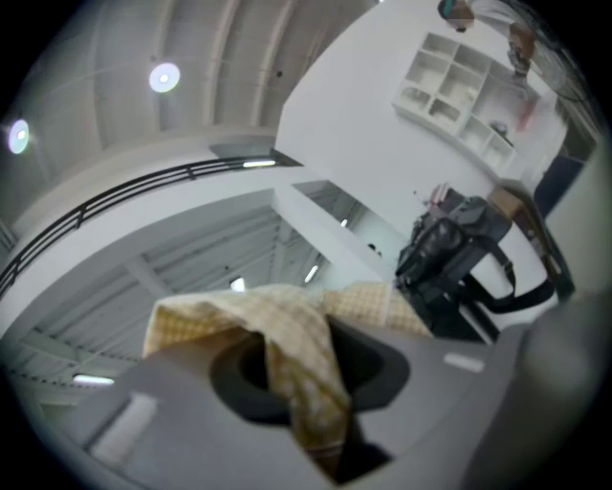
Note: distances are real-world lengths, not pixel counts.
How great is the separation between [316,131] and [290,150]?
61.6cm

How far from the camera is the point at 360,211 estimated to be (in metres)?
4.214

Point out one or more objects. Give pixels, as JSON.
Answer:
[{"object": "fabric", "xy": [303, 368]}]

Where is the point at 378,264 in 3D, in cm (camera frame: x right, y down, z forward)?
(56.2, 15.4, 106.4)

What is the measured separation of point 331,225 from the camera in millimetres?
1207

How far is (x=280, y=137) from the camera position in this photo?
221.7 centimetres

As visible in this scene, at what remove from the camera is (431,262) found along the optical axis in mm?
387

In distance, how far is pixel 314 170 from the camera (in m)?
2.068

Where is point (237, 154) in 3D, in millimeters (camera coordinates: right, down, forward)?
(-2148, -2811, 3763)

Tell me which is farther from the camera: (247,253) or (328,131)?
(247,253)

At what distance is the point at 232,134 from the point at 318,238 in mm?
3407

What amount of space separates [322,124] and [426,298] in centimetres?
222.9

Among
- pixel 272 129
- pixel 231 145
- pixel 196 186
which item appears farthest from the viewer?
pixel 272 129

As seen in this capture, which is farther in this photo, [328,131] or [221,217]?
[328,131]

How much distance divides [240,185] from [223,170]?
0.838m

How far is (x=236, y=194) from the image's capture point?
3.709 ft

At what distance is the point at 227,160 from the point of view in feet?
6.229

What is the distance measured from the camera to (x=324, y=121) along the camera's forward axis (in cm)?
158.9
